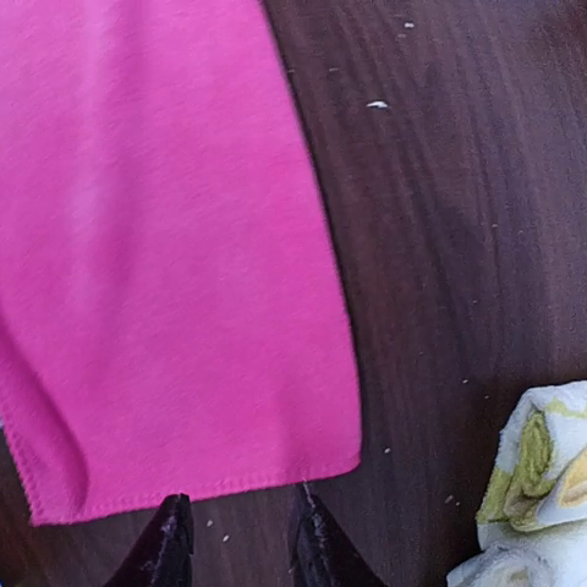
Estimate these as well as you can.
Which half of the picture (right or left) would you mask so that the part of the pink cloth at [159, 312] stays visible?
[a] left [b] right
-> b
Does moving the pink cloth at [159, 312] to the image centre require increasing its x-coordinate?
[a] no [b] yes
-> b
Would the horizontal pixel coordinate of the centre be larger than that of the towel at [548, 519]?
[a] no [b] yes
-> a
